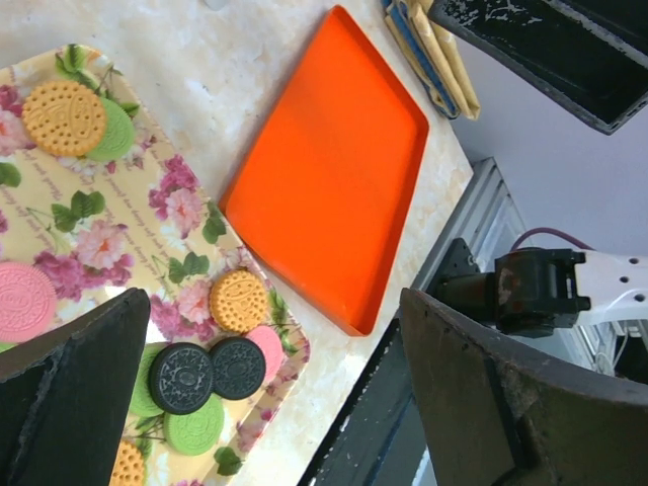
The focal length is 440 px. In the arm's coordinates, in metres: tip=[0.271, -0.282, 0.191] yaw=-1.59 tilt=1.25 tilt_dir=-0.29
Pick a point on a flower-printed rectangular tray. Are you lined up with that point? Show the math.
Flower-printed rectangular tray: at (117, 225)
Going straight down, the gripper lands at: (104, 332)
Offset right in the picture ≈ 0.000 m
Offset up in the picture ≈ 0.071 m
Picture right, in the arm's axes = (cos(yaw), sin(yaw)) = (cos(-1.59), sin(-1.59)) = (-0.019, -1.000)
Picture up, in the arm's axes = (-sin(yaw), cos(yaw)) = (1.000, -0.019)
Move = offset right × picture right + offset up × picture up = 0.000 × (-0.019, -1.000) + 0.071 × (1.000, -0.019) = (0.071, -0.001) m
Goal = tip + move = (0.271, -0.282) + (0.071, -0.001) = (0.342, -0.283) m
Length of the move = √(0.071² + (-0.001)²) = 0.071 m
Lined up (within 0.02 m)? 0.071 ≥ 0.02, so no
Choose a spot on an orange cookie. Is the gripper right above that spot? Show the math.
Orange cookie: at (64, 115)
Going straight down, the gripper lands at: (104, 332)
Offset right in the picture ≈ -0.047 m
Offset up in the picture ≈ 0.127 m
Picture right, in the arm's axes = (cos(yaw), sin(yaw)) = (cos(-1.59), sin(-1.59)) = (-0.019, -1.000)
Picture up, in the arm's axes = (-sin(yaw), cos(yaw)) = (1.000, -0.019)
Move = offset right × picture right + offset up × picture up = -0.047 × (-0.019, -1.000) + 0.127 × (1.000, -0.019) = (0.128, 0.045) m
Goal = tip + move = (0.271, -0.282) + (0.128, 0.045) = (0.399, -0.237) m
Length of the move = √(0.128² + 0.045²) = 0.136 m
Lined up (within 0.02 m)? 0.136 ≥ 0.02, so no
